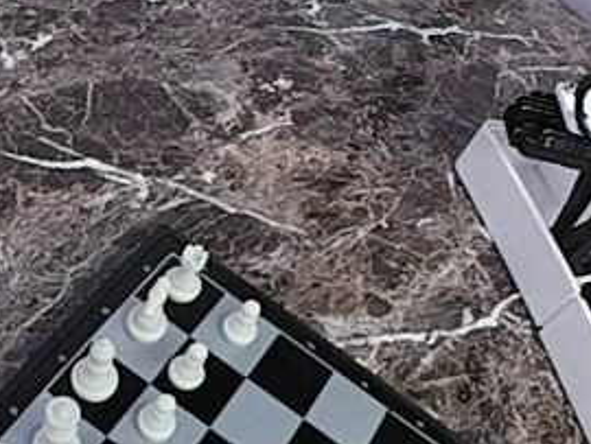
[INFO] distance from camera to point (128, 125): 16.6 inches.
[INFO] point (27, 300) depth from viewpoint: 13.1 inches.
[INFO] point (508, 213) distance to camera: 18.2 inches.
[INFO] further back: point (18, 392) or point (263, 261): Point (263, 261).
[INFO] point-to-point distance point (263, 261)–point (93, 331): 4.4 inches.
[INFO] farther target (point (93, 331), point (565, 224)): Point (565, 224).
